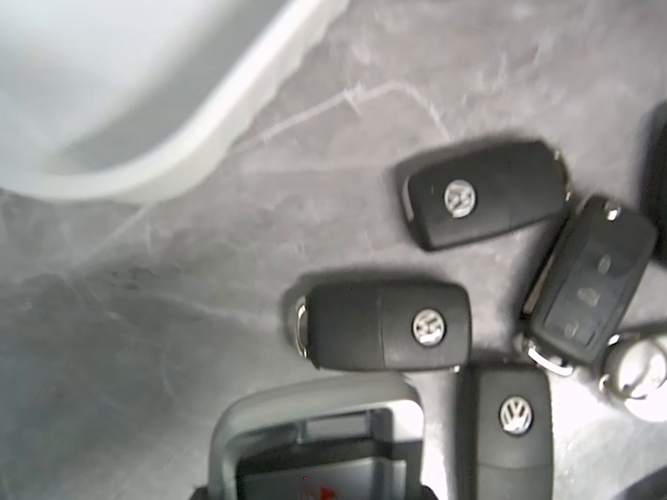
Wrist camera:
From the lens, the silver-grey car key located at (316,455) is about 7.4cm away.
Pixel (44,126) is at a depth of 17.8cm.
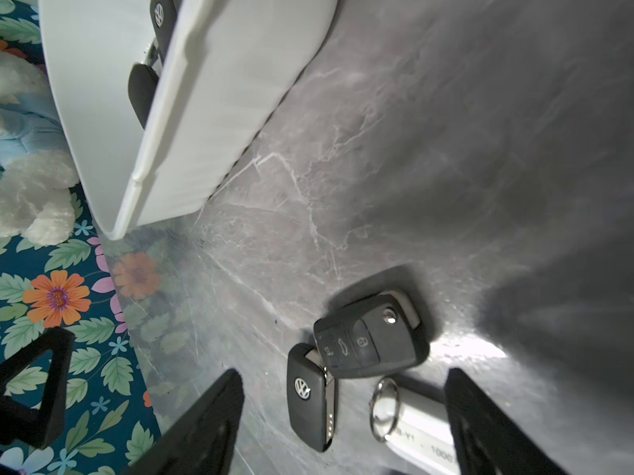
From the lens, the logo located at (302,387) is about 16.4cm away.
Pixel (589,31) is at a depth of 6.7cm.
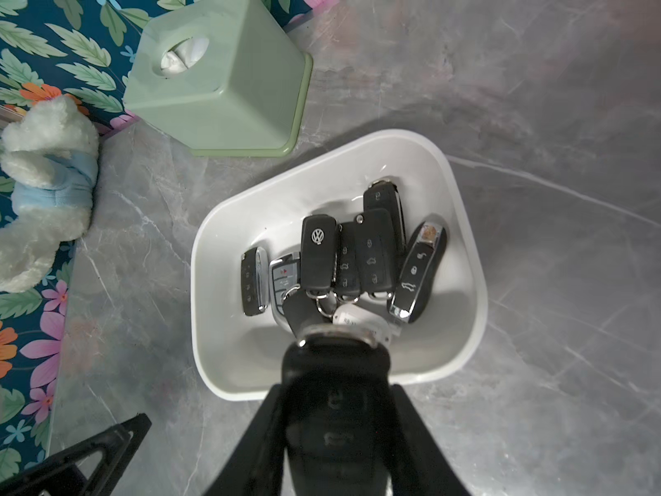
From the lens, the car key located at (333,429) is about 7.9cm away.
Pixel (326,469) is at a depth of 8.1cm.
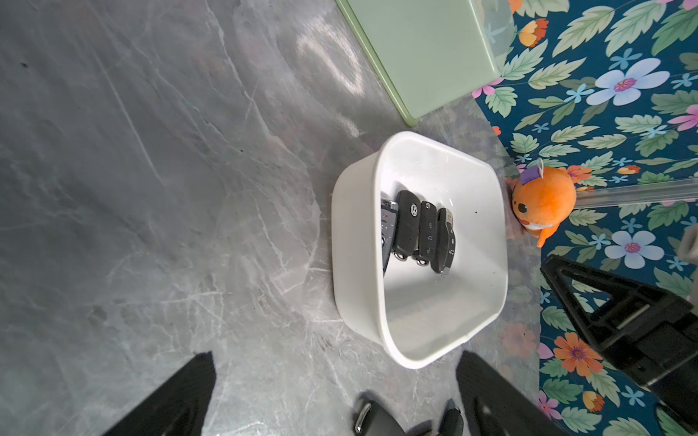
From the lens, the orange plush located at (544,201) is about 48.3cm away.
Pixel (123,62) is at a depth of 13.3cm.
